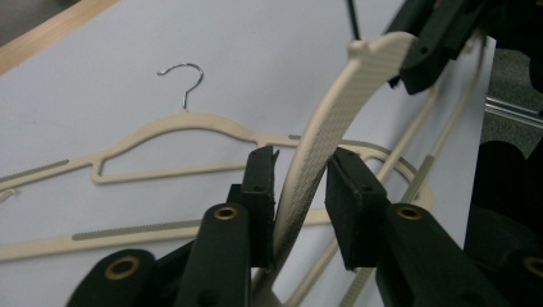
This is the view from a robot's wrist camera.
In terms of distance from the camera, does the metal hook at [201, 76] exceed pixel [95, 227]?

Yes

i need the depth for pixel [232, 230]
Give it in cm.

6.6 centimeters, roughly.

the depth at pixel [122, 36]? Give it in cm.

Somewhere near 36.0 centimeters.

